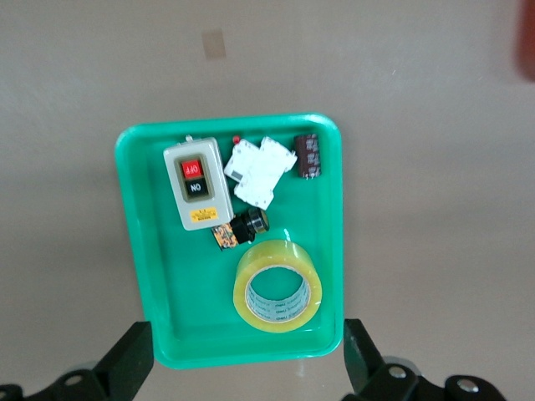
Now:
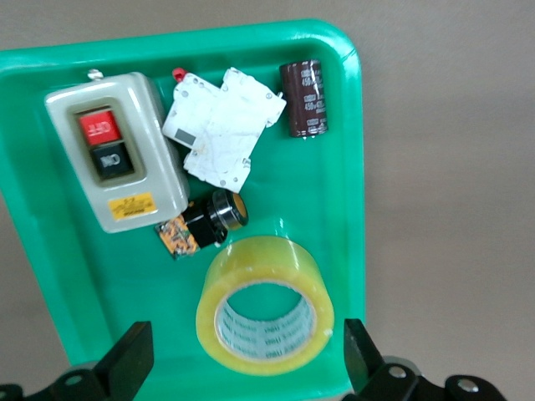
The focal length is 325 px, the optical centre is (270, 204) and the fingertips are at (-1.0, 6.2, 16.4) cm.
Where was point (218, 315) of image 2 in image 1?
[247, 288]
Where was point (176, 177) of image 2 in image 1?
[229, 199]
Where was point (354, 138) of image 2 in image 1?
[337, 180]
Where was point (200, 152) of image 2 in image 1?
[244, 184]
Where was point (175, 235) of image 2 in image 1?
[224, 234]
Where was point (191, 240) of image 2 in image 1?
[233, 238]
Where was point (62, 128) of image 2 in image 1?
[171, 168]
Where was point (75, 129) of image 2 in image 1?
[178, 169]
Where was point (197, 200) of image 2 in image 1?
[238, 214]
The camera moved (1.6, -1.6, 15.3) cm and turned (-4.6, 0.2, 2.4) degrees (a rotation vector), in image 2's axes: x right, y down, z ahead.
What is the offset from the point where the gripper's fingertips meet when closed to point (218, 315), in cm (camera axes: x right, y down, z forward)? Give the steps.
Match in image 1: (247, 288)
Lens distortion: small
Without the rotation = (247, 288) rotated by (4.6, -0.2, -2.4) degrees = (249, 262)
Parallax in y = 262 - 315 = -53 px
Pixels from centre = 262 - 204 = 58 px
Depth = (focal length * move down - pixels from centre * move ahead) / parallax = (325 * (-1.6) - 58 * 15.3) / (-53) = (-520 - 887.4) / (-53) = -1407.4 / (-53) = 26.6 cm
Right of the camera = (x - centre x) * depth / focal length = (218 - 270) * 26.6 / 325 = -4.3 cm
Down from the camera = (y - centre y) * depth / focal length = (315 - 204) * 26.6 / 325 = 9.1 cm
Offset = (right, down, depth) - fingertips = (-4.3, 9.1, 26.6) - (-1.0, 6.2, 16.4) = (-3.3, 2.9, 10.2) cm
Between the fingers? no
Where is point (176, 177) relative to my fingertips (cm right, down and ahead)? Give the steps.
Match in image 1: (229, 199)
Lens distortion: small
Without the rotation = (229, 199) rotated by (4.6, -0.2, -2.4) degrees = (227, 175)
Parallax in x = 227 - 176 = 51 px
Pixels from centre = 227 - 270 = -43 px
Depth = (focal length * move right - pixels from centre * move ahead) / parallax = (325 * 1.6 - (-43) * 15.3) / 51 = (520 - (-657.9)) / 51 = 1177.9 / 51 = 23.1 cm
Right of the camera = (x - centre x) * depth / focal length = (176 - 270) * 23.1 / 325 = -6.7 cm
Down from the camera = (y - centre y) * depth / focal length = (177 - 204) * 23.1 / 325 = -1.9 cm
Offset = (right, down, depth) - fingertips = (-6.7, -1.9, 23.1) - (-1.0, 6.2, 16.4) = (-5.7, -8.1, 6.7) cm
Between the fingers? no
